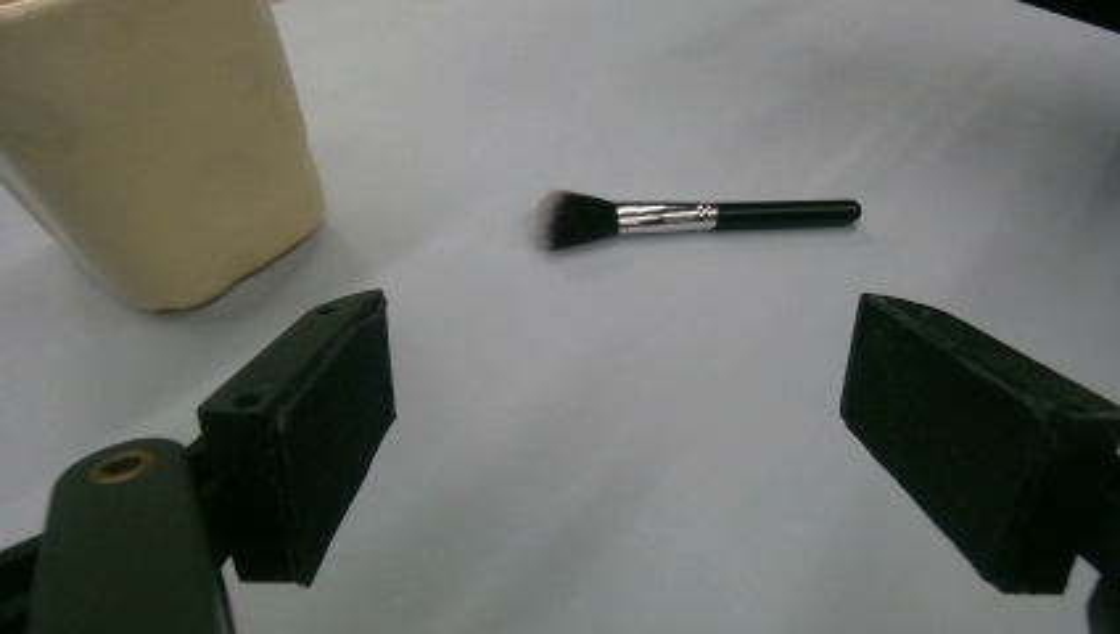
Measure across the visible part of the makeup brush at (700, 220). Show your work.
True size: about 14.9 cm
Opposite edges: (540, 220), (854, 220)
Size in the image = 854 - 540 = 314 px
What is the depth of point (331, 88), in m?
0.311
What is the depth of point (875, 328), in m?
0.080
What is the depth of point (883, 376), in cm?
7.9
